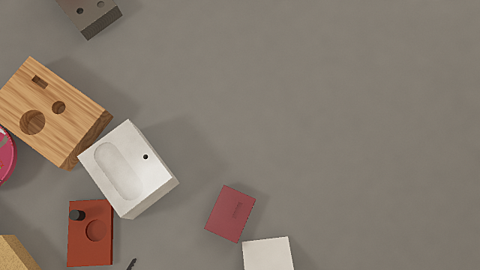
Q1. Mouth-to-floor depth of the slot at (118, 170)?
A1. 0.4 centimeters

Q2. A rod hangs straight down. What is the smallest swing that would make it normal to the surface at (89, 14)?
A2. 0 degrees

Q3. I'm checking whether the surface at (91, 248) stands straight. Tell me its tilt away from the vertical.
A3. 90 degrees

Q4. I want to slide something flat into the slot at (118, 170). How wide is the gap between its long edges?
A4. 3.3 centimeters

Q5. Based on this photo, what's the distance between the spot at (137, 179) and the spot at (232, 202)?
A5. 13.5 centimeters

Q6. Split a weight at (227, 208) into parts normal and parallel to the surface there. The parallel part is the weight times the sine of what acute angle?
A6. 0 degrees

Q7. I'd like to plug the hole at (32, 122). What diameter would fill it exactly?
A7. 3.8 centimeters

